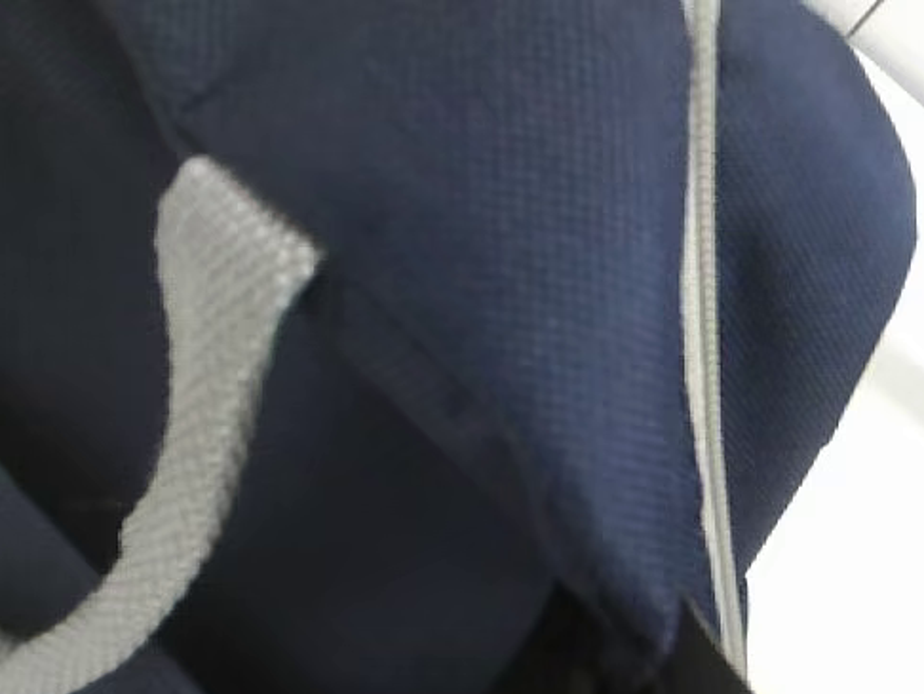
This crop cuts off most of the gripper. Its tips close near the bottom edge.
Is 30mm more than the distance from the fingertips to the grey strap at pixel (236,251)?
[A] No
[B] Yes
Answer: [A] No
